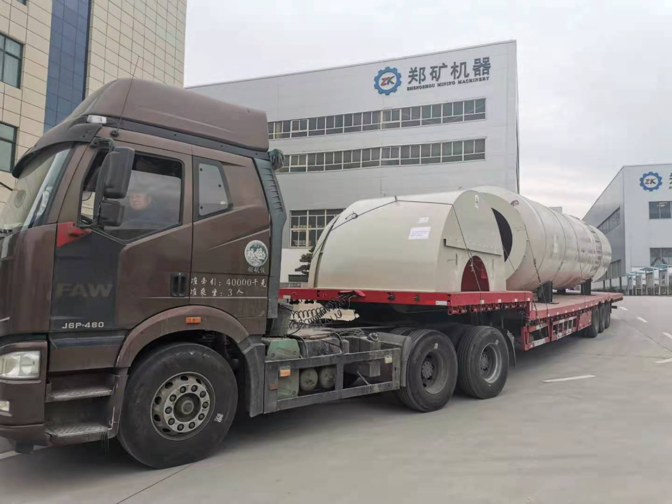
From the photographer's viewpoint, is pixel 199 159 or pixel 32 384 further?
pixel 199 159

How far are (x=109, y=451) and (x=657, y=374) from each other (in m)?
9.01

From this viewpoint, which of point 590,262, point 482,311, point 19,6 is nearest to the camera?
point 482,311

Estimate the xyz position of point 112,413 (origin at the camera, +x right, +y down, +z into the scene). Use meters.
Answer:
(-1.71, 1.24, 3.83)

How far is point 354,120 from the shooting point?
4188cm

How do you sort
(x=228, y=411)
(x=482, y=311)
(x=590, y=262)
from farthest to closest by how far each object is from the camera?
(x=590, y=262) → (x=482, y=311) → (x=228, y=411)

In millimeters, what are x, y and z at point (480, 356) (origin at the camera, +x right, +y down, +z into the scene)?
(2078, 1496, 7180)

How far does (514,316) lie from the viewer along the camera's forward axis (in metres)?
8.35

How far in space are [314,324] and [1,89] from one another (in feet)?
70.0

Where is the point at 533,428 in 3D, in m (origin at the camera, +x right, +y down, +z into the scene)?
(2.21, 1.98, 5.61)

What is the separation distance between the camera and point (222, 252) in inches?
180

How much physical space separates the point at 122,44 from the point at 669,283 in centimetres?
5218

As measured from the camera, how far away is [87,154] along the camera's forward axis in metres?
3.97

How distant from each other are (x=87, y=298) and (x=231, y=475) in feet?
6.08

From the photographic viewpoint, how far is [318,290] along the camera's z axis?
24.5 feet

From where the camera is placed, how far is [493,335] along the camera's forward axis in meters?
7.46

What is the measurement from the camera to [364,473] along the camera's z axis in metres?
4.24

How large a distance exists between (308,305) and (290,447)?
2.74m

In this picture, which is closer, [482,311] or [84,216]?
[84,216]

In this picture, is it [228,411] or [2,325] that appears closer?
[2,325]

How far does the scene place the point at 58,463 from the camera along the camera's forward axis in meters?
4.49

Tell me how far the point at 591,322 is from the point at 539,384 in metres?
6.89

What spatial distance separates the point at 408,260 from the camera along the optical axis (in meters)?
6.93
